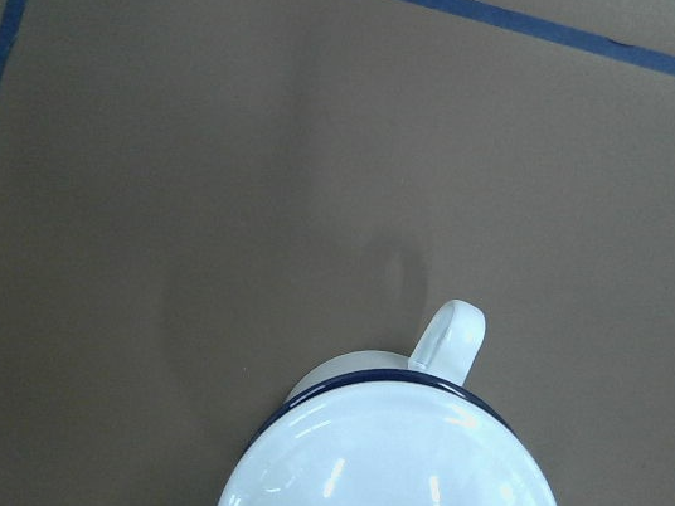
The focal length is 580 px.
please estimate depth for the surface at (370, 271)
30.0 centimeters
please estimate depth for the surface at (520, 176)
29.9 centimeters
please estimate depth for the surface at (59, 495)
30.0 centimeters
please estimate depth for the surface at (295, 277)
30.1 centimeters
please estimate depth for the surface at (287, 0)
30.3 centimeters
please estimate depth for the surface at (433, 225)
30.0 centimeters
